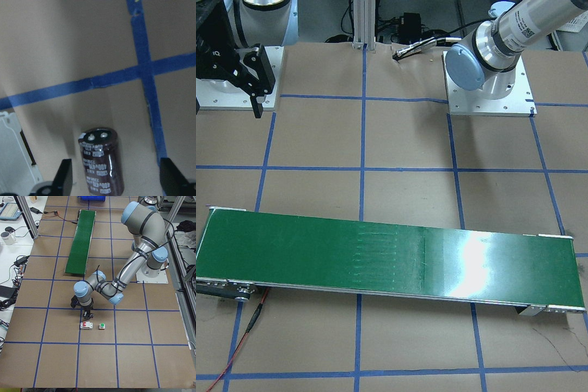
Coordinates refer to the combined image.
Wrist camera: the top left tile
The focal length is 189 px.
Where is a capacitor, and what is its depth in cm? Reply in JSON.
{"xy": [101, 161], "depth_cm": 13.4}
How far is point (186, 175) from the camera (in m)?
0.170
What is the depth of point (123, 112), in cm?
15.4
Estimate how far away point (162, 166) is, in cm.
14.2
